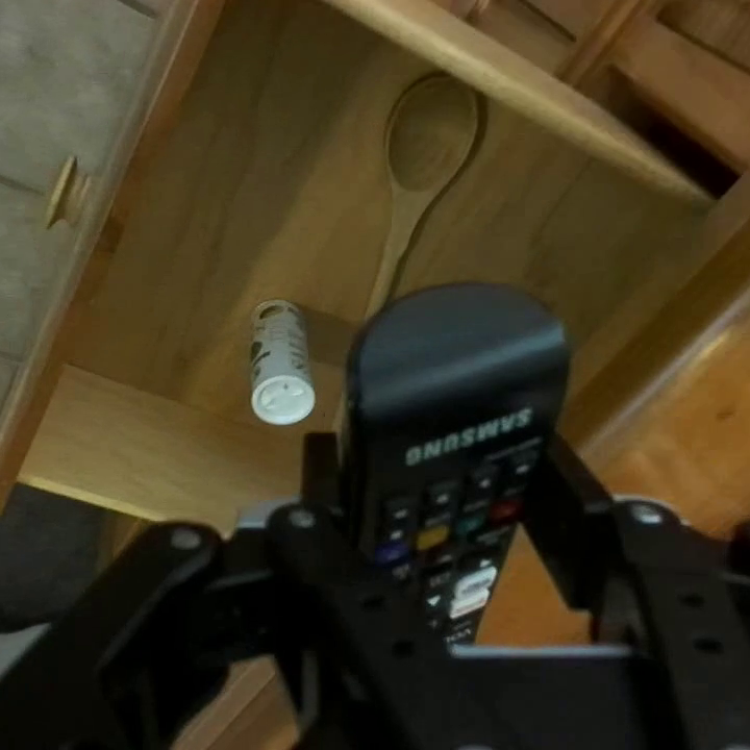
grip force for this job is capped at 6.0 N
Does the white shaker at 280,355 fit in 8.9 cm of space side to side? (Y/N)
Y.
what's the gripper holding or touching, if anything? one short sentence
it's holding a black samsung remote control.
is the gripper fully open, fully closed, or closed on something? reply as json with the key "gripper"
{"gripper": "closed on something"}
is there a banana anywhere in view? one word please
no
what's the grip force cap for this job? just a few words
6.0 N
